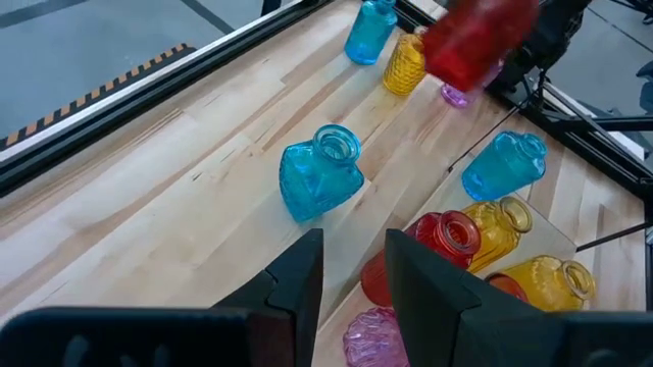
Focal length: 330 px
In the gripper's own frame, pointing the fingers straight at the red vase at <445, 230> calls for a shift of 7.4 cm right and 5.7 cm down.
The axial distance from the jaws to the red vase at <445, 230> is 11.8 cm.
